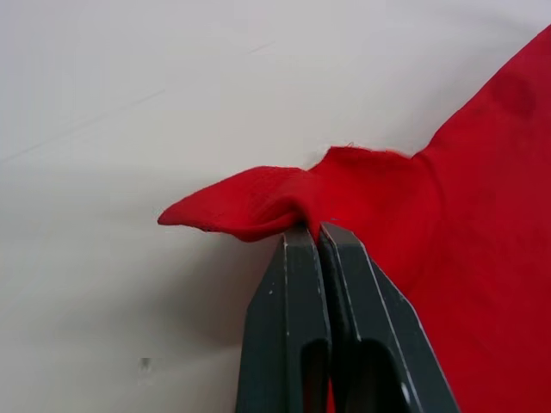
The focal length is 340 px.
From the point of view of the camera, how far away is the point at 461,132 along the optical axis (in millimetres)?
179

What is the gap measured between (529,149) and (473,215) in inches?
2.64

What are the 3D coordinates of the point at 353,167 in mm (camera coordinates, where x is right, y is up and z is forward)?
(34, 17, 148)

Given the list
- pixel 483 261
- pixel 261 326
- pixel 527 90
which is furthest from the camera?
pixel 527 90

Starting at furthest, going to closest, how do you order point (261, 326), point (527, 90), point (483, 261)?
1. point (527, 90)
2. point (483, 261)
3. point (261, 326)

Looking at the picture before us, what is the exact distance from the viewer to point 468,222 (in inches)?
5.85

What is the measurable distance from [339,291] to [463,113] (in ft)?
0.568

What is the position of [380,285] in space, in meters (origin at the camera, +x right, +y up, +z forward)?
(0.020, -0.015, 0.065)

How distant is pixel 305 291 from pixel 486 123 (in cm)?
17.7

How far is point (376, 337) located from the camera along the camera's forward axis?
5.6 cm

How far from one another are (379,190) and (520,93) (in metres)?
0.135

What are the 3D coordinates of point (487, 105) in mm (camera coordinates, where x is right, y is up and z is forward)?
(123, 58, 195)

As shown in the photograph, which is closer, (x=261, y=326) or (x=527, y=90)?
(x=261, y=326)

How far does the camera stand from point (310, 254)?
0.071 metres

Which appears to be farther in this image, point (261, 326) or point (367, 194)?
point (367, 194)

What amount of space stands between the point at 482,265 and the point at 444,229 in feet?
0.066

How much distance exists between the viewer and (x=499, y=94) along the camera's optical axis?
202mm

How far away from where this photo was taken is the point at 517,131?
7.31 inches

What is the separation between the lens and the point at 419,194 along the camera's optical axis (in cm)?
14.4

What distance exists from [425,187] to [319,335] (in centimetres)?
11.3

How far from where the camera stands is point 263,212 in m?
0.096

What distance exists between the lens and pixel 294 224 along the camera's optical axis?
8.7 centimetres

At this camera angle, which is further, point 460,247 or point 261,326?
point 460,247
